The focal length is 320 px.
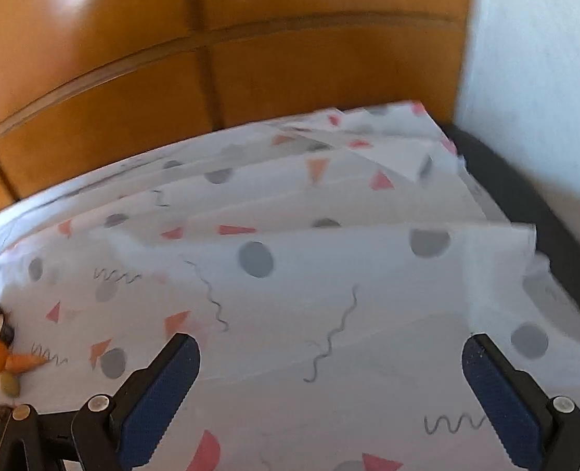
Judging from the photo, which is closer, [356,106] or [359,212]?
[359,212]

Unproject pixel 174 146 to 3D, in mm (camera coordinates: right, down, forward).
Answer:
(-166, -124, 421)

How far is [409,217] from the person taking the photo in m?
0.309

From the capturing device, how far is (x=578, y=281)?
0.748 ft

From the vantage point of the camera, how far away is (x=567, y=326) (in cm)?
19.9

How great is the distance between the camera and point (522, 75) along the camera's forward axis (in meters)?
0.311

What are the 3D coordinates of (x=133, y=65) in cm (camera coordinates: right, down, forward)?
(-20.9, -21.7, 33.6)

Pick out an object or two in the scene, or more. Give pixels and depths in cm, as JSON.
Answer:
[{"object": "tablecloth", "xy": [389, 272], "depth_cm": 23.4}]

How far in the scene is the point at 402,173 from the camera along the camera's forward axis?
0.327 meters

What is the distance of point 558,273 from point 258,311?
300mm

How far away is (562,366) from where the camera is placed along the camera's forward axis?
0.157 metres

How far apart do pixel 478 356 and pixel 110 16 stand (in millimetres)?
465

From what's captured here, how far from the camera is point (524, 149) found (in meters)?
0.351

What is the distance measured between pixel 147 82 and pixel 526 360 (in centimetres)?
50.2

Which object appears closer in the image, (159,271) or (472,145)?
(159,271)

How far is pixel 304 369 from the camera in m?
0.220

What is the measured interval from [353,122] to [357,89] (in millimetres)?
94

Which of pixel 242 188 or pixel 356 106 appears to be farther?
pixel 356 106
